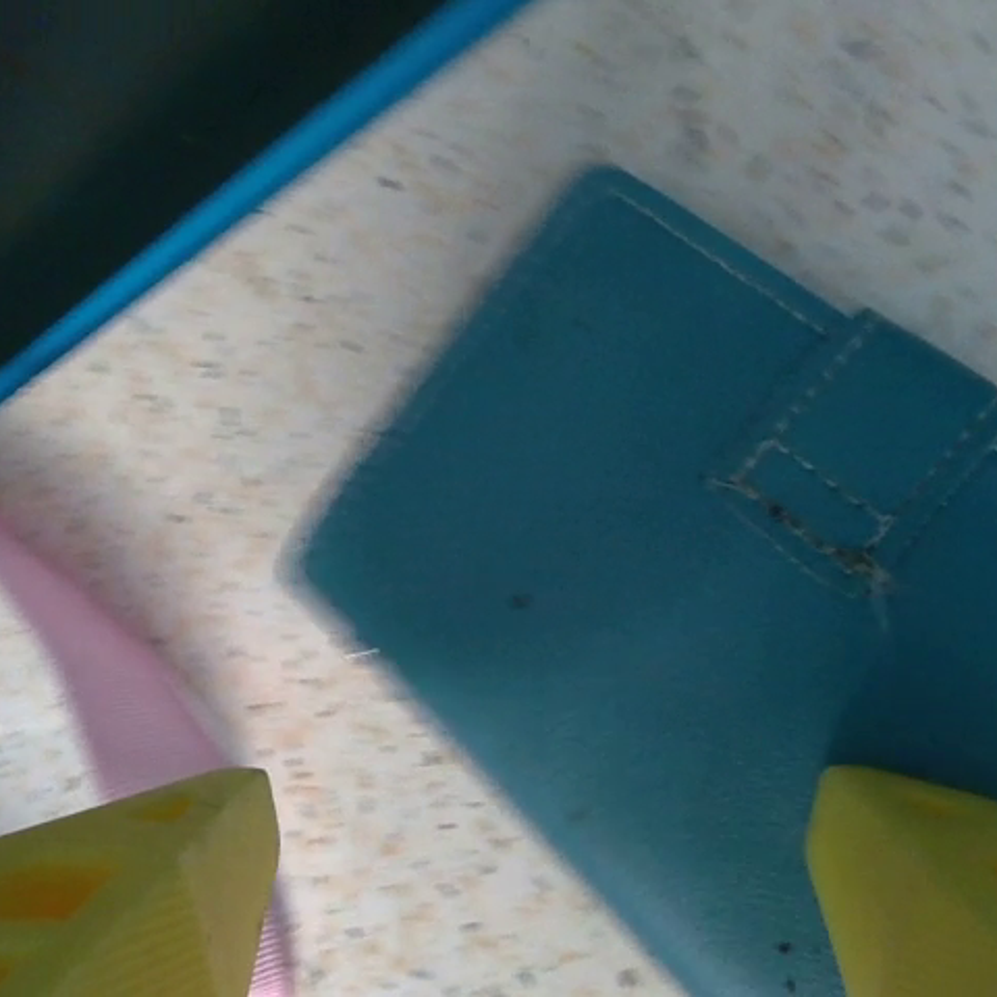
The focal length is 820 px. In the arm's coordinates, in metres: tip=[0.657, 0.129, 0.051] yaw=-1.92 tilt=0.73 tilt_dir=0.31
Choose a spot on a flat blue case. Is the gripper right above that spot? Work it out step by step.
Flat blue case: at (696, 624)
Spot straight below the gripper: (620, 769)
Gap right in the image: about 0.011 m
Gap up in the image: about 0.020 m
Image right, in the arm's axes = (cos(yaw), sin(yaw)) = (cos(-1.92), sin(-1.92)) = (-0.342, -0.940)
Image up, in the arm's axes = (-sin(yaw), cos(yaw)) = (0.940, -0.342)
Move = gap right * image right + gap up * image up = 0.011 * (-0.342, -0.940) + 0.020 * (0.940, -0.342) = (0.015, -0.017) m
New position = tip + move = (0.657, 0.129) + (0.015, -0.017) = (0.672, 0.112) m
Length of the move = sqrt(0.015^2 + (-0.017)^2) = 0.023 m
Lined up (within 0.02 m)? 0.023 >= 0.02, so no
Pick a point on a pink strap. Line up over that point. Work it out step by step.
Pink strap: at (94, 665)
Spot straight below the gripper: (620, 769)
Gap right in the image: about -0.111 m
Gap up in the image: about 0.011 m
Image right, in the arm's axes = (cos(yaw), sin(yaw)) = (cos(-1.92), sin(-1.92)) = (-0.342, -0.940)
Image up, in the arm's axes = (-sin(yaw), cos(yaw)) = (0.940, -0.342)
Move = gap right * image right + gap up * image up = -0.111 * (-0.342, -0.940) + 0.011 * (0.940, -0.342) = (0.048, 0.101) m
New position = tip + move = (0.657, 0.129) + (0.048, 0.101) = (0.705, 0.230) m
Length of the move = sqrt(0.048^2 + 0.101^2) = 0.112 m
Already lined up (within 0.02 m)? 0.112 >= 0.02, so no
